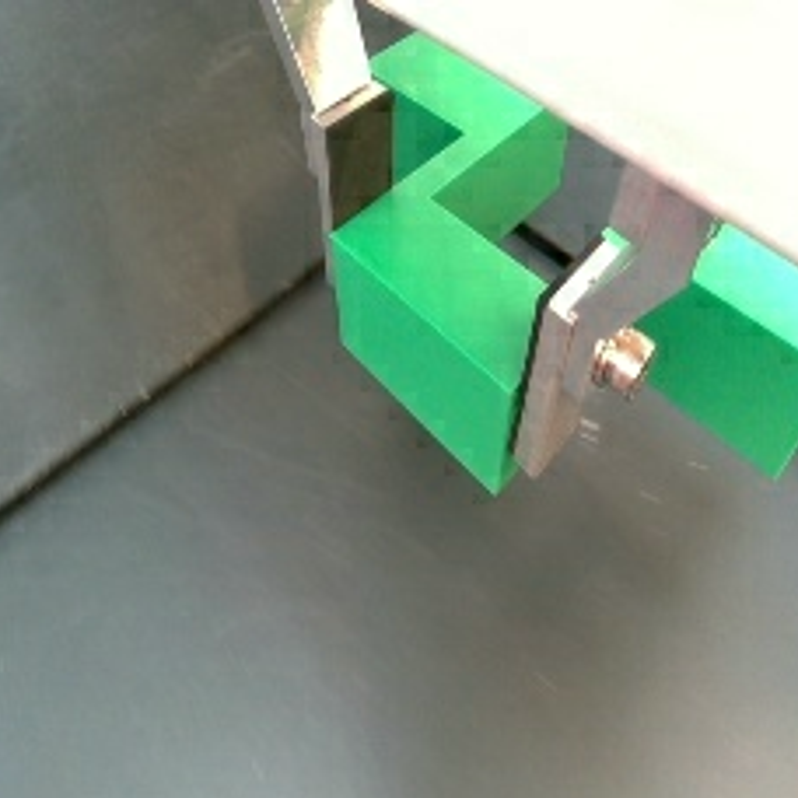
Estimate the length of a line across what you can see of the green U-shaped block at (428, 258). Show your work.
True size ≈ 5.8 cm
Opposite edges: (333, 243), (536, 277)
Size in pixels = √((536 - 333)² + (277 - 243)²) = 206 px
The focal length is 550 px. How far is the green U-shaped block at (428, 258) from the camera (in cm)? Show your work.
Distance from the camera = focal length · true size / size in pixels = 550 · 5.8 / 206 = 15.5 cm
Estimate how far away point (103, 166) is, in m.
0.21
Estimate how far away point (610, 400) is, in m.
0.24
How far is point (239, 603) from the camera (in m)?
0.19
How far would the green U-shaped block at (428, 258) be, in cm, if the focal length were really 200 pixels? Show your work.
Distance from the camera = focal length · true size / size in pixels = 200 · 5.8 / 206 = 5.6 cm
